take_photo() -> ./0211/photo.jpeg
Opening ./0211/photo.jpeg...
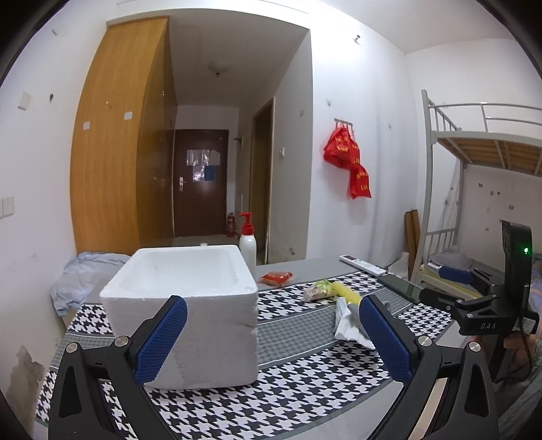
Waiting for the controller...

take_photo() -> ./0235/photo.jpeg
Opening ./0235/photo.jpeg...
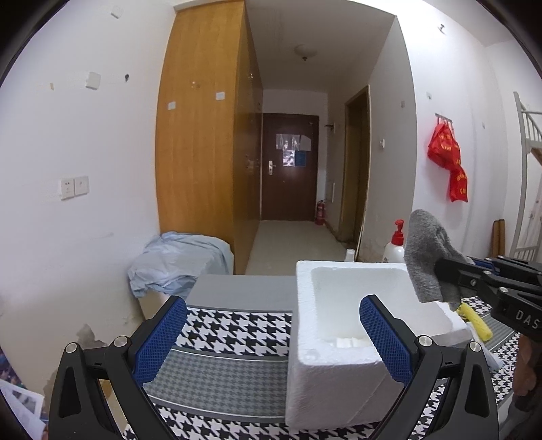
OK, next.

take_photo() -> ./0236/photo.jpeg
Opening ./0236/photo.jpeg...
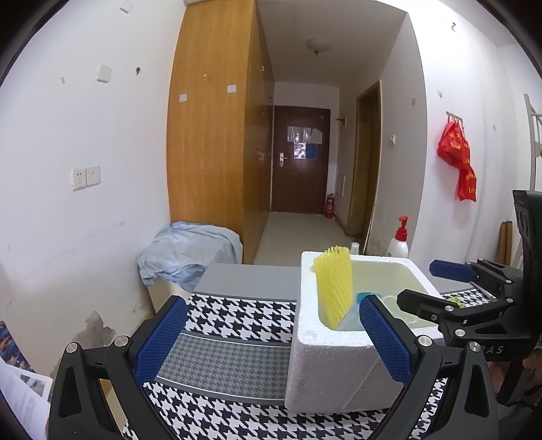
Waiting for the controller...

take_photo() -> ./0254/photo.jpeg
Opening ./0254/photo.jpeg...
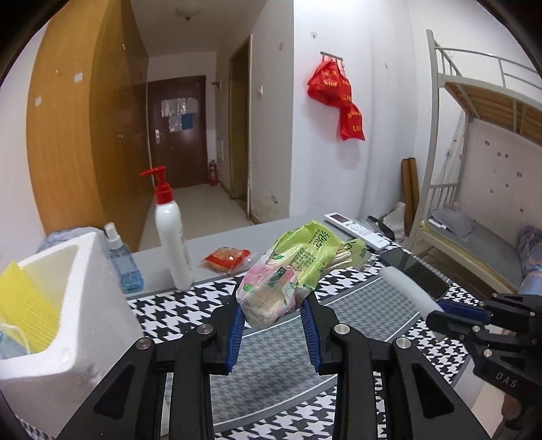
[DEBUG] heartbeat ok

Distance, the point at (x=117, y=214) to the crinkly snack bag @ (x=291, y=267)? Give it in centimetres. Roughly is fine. 168 cm
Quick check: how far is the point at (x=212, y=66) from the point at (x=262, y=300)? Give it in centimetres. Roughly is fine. 409 cm
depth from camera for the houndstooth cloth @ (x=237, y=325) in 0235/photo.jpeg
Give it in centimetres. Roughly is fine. 37 cm
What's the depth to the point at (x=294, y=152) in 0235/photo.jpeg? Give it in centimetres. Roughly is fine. 362 cm
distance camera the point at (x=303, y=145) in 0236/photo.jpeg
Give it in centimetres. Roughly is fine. 356 cm
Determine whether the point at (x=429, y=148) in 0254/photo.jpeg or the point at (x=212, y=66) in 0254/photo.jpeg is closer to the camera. The point at (x=429, y=148) in 0254/photo.jpeg
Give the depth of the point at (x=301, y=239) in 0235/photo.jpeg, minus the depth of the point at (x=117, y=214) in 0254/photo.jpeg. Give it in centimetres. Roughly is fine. 177 cm
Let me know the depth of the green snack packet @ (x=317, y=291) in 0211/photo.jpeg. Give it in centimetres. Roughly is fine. 48 cm
